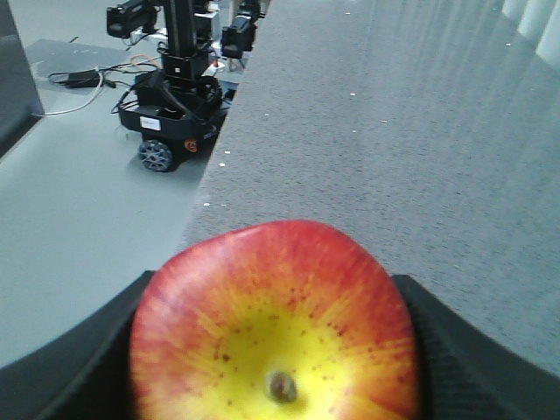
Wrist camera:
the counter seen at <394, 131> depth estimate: 73.1 centimetres.
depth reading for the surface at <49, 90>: 242.6 centimetres.
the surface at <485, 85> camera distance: 89.1 centimetres.
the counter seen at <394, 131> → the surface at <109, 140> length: 171.4 centimetres.
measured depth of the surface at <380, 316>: 8.9 centimetres.
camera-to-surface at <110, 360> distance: 8.3 centimetres.
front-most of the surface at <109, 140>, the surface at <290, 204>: The surface at <290, 204>.
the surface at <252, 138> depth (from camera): 69.0 centimetres.
